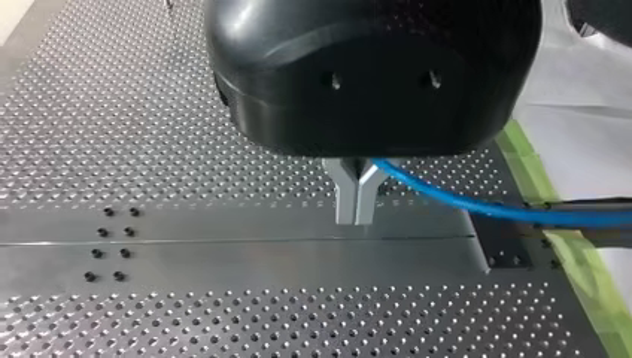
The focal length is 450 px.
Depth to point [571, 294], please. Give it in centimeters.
roughly 51.6 centimeters
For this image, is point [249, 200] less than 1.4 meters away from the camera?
yes
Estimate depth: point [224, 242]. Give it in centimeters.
roughly 53.3 centimeters
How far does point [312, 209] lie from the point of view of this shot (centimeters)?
roughly 57.4 centimeters
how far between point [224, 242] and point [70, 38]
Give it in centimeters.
roughly 53.0 centimeters
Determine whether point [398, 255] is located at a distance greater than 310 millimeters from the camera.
yes
